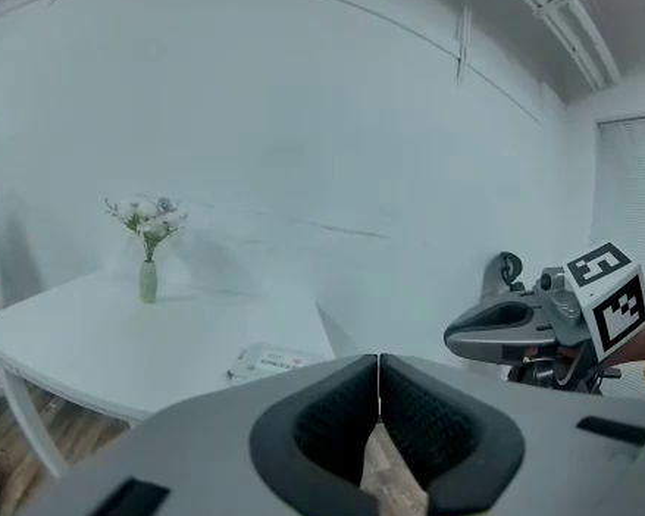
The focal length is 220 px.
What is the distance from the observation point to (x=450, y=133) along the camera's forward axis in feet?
3.395

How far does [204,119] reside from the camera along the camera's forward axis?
85.3 centimetres

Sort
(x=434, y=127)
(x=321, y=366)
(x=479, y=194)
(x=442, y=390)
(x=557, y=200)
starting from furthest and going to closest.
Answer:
(x=557, y=200), (x=479, y=194), (x=434, y=127), (x=321, y=366), (x=442, y=390)

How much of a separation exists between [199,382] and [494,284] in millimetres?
1708

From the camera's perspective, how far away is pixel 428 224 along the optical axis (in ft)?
3.609

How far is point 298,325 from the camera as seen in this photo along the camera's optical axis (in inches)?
31.55

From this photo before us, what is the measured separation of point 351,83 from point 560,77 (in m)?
2.761

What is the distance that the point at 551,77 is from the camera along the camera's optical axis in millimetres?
1105

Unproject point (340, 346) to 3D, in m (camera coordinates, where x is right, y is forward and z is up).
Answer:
(0.078, 1.108, -0.454)

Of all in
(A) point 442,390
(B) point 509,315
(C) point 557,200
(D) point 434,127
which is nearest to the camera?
(A) point 442,390

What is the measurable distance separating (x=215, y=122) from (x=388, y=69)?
901 millimetres

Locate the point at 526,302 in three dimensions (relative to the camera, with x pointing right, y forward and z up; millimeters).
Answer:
(216, 173, -52)

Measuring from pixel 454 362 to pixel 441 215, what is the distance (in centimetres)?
107.6

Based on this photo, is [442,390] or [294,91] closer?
[442,390]

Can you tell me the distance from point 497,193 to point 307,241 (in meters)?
1.282

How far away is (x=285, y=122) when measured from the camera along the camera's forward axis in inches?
35.74

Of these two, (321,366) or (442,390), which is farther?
(321,366)

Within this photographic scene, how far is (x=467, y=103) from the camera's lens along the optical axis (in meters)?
1.023

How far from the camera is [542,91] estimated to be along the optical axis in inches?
43.74

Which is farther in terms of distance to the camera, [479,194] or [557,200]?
[557,200]

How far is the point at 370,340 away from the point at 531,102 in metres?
2.330

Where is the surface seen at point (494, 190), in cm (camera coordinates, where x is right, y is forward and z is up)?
(111.8, 114.3, 45.8)

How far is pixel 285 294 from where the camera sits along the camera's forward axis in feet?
3.346
